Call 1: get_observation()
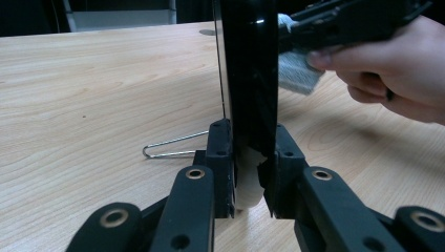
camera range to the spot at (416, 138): 10.5 inches
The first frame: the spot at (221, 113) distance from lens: 10.5 inches
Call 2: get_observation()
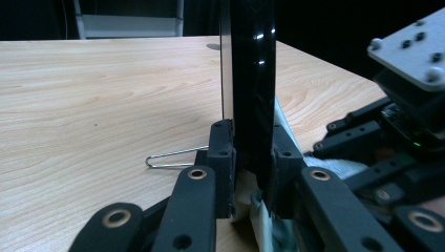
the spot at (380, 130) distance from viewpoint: 6.3 inches
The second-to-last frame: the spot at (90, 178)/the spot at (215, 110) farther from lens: the spot at (215, 110)
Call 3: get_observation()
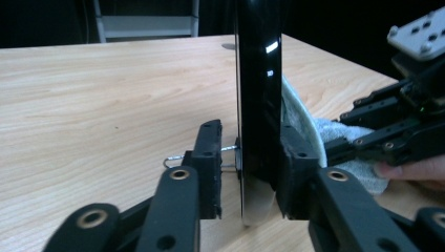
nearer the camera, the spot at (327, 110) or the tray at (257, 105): the tray at (257, 105)
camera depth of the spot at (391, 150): 6.8 inches
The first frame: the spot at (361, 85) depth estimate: 8.5 inches
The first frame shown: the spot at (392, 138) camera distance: 10.3 inches
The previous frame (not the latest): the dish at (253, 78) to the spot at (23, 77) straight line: 14.1 inches
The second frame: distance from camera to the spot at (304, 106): 14.4 inches
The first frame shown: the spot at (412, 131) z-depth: 10.9 inches
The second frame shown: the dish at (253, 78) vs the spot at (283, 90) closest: the dish at (253, 78)
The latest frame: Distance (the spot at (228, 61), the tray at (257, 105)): 16.0 inches
